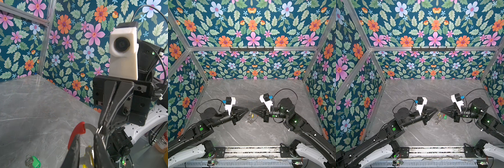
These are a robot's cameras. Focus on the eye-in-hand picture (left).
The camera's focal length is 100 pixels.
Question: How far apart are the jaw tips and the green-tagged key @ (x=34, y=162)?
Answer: Measured from the fingertips, the green-tagged key @ (x=34, y=162) is 0.378 m away.

